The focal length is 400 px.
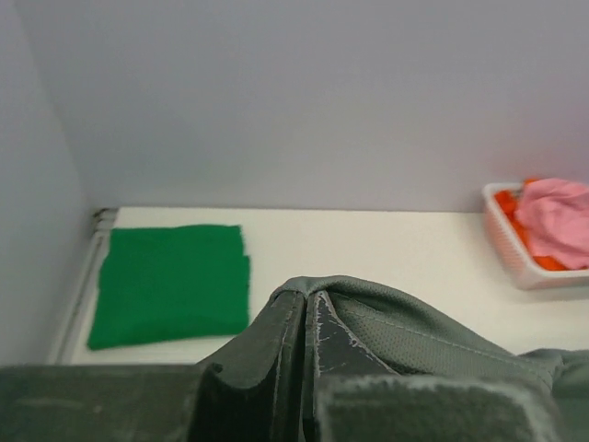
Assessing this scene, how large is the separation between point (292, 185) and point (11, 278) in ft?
1.67

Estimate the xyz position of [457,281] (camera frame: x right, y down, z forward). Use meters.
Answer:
(0.339, 0.125, 0.791)

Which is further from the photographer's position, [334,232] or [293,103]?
[334,232]

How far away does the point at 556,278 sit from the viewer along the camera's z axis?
745 mm

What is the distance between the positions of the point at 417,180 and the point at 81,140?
26.82 inches

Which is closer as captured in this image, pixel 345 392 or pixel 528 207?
pixel 345 392

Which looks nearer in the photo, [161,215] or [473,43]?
[473,43]

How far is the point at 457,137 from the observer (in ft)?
2.61

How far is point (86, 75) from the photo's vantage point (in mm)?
674

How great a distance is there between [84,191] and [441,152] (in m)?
0.74

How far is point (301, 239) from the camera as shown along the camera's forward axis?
32.82 inches

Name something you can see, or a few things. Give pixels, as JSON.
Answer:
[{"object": "cloth", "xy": [448, 336]}]

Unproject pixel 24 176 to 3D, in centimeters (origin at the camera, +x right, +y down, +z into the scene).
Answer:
(-40.3, -6.7, 62.6)

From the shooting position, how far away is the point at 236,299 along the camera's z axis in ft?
2.27

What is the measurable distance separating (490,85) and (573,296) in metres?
0.48

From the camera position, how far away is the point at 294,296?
0.12 m

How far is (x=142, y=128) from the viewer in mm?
751

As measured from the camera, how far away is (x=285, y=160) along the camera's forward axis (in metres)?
0.82
